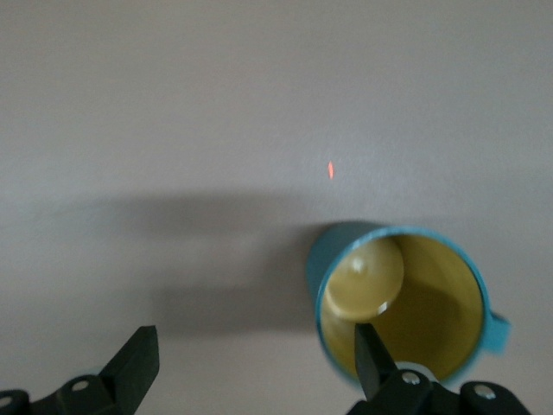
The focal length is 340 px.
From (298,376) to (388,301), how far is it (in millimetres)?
90

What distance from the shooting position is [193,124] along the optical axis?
249 millimetres

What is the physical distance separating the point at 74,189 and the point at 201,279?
118 mm

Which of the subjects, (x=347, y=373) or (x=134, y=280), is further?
(x=134, y=280)

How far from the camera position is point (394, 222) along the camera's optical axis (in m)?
0.251

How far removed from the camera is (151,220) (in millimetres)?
251

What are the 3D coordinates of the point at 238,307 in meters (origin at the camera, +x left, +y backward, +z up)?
(0.031, -0.254, -0.075)

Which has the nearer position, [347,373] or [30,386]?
[347,373]

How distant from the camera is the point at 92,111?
24.9 centimetres

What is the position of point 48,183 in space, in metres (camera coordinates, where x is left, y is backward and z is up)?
(0.174, -0.251, 0.019)

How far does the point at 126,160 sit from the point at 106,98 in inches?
1.90

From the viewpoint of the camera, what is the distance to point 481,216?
0.250m

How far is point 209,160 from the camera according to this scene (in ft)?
0.820

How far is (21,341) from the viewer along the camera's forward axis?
25.4cm

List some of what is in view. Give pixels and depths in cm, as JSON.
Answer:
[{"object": "cup", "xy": [402, 307], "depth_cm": 23.9}]

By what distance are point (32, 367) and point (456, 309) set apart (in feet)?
1.010

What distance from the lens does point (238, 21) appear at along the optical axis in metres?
0.246
